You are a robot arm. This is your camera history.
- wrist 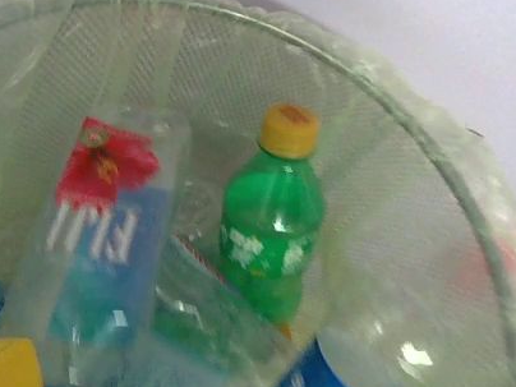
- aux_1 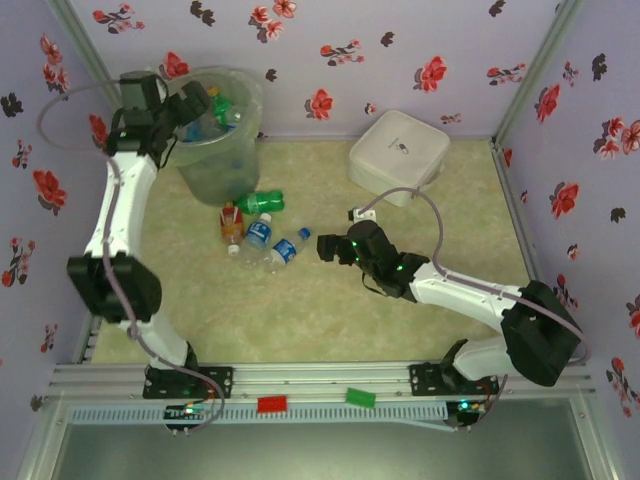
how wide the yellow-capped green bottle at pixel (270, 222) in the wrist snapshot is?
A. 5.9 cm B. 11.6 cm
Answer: A.
